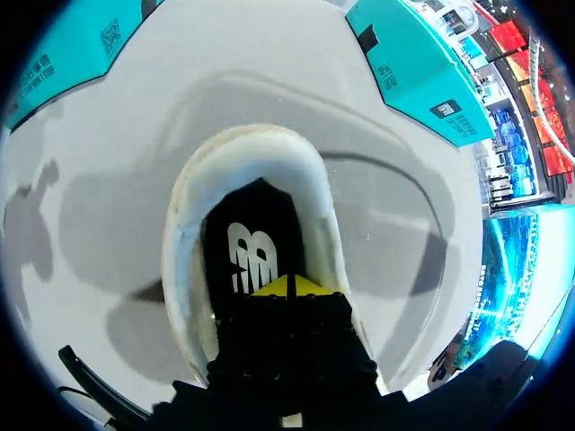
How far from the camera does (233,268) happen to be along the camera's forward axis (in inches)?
4.06

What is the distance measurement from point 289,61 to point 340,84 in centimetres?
7.3

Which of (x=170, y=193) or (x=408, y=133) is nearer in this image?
(x=170, y=193)

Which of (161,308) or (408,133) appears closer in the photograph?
(161,308)

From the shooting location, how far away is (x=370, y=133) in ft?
0.717

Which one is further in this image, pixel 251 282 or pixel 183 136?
pixel 183 136

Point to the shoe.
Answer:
(180, 242)

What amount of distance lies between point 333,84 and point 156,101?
0.209 metres

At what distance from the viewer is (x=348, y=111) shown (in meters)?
0.209

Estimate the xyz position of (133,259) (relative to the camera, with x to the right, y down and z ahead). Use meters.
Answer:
(-0.130, 0.043, 0.113)

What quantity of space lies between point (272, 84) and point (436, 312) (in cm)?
47.3

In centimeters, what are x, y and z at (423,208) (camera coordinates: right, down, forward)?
(20.7, 0.3, 24.9)

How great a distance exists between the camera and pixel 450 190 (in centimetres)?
30.4

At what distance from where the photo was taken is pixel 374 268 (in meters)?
0.197

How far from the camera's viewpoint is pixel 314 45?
8.21 inches

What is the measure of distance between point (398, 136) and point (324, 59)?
15.8 centimetres

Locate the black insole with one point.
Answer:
(252, 242)

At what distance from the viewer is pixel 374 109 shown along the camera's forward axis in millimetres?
230

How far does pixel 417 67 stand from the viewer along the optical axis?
0.167 meters
